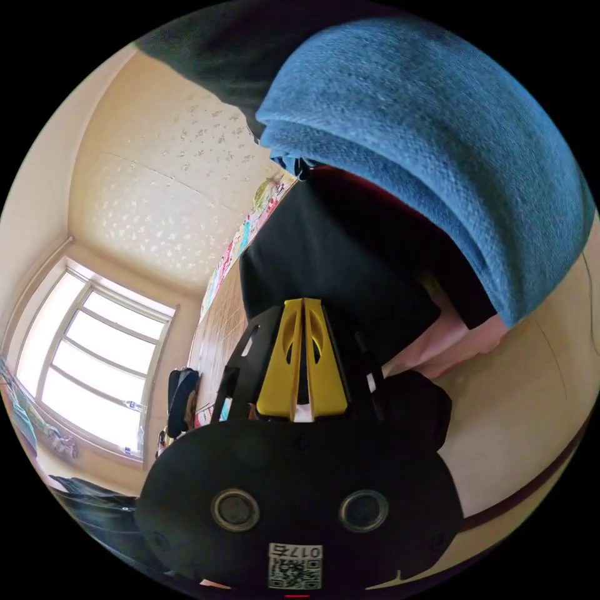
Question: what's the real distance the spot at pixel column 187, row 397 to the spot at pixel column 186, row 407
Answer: Around 4.6 centimeters.

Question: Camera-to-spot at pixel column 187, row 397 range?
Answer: Around 66.0 centimeters.

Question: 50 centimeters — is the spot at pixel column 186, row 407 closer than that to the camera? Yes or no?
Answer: No.

